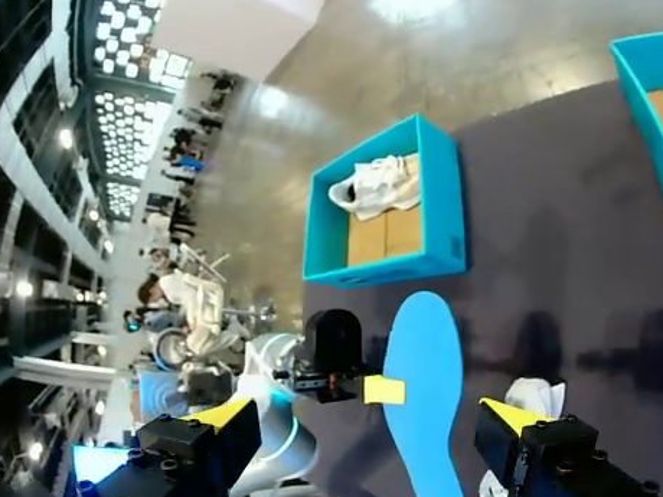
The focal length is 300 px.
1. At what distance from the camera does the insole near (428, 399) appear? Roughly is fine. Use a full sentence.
The insole near (428, 399) lies at roughly 228 mm from the camera.
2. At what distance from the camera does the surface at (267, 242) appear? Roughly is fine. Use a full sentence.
The surface at (267, 242) lies at roughly 3303 mm from the camera.
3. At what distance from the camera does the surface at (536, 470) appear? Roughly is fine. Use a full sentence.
The surface at (536, 470) lies at roughly 50 mm from the camera.
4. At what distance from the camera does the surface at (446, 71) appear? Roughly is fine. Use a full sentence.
The surface at (446, 71) lies at roughly 1732 mm from the camera.
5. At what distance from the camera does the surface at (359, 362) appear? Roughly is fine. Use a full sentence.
The surface at (359, 362) lies at roughly 350 mm from the camera.
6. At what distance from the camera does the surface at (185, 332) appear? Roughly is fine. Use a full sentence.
The surface at (185, 332) lies at roughly 2854 mm from the camera.
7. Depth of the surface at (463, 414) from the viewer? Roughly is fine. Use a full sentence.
In camera coordinates, the surface at (463, 414) has a depth of 470 mm.
